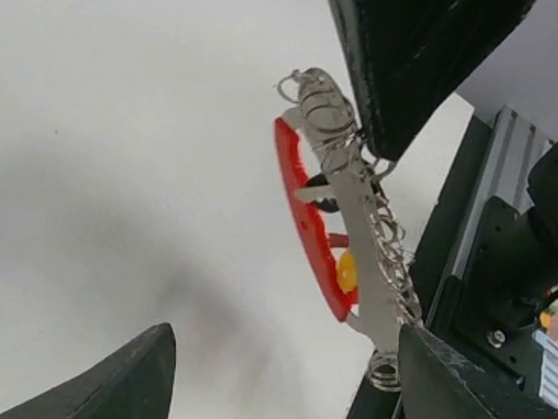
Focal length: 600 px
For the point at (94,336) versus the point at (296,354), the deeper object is the point at (296,354).
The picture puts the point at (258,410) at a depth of 334mm.
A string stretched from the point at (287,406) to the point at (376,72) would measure 209mm.
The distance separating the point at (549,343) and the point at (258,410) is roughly 287mm.
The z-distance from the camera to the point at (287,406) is 344mm.
